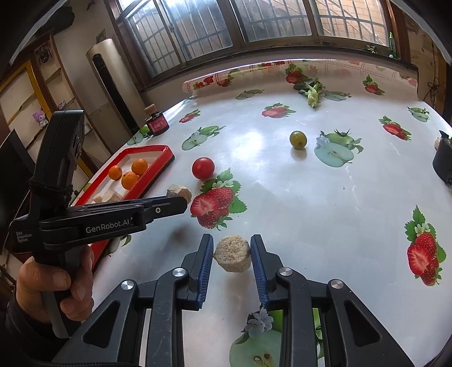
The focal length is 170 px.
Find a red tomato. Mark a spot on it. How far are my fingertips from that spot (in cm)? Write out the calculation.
Where the fingertips would meet: pixel (231, 242), depth ~ 12.9 cm
Red tomato: pixel (203, 168), depth ~ 23.4 cm
Ahead = object depth - fingertip depth = 23.4 - 12.9 = 10.5 cm
Right of the fingertips ~ -3.8 cm
Down from the fingertips ~ -7.1 cm
Total distance = sqrt(ahead**2 + right**2 + down**2) = sqrt(10.5**2 + (-3.8)**2 + (-7.1)**2) = 13.2 cm
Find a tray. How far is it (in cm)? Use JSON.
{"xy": [165, 157], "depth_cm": 30.0}
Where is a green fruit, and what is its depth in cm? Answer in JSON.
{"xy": [299, 140], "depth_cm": 22.4}
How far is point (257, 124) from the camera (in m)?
0.319
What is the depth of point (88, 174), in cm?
161.0
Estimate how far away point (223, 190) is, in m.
0.226
